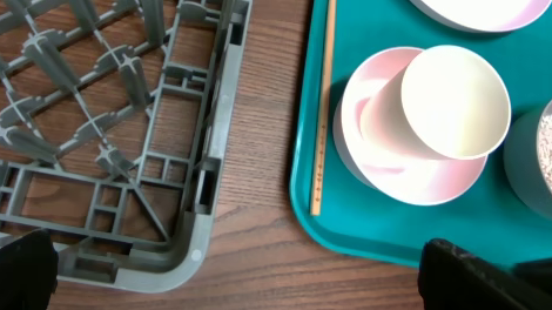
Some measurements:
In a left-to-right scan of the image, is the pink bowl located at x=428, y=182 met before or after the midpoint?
after
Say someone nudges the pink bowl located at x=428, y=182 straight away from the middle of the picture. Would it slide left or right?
right
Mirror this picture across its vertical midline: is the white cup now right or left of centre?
left
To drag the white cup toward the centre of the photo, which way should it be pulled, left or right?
left
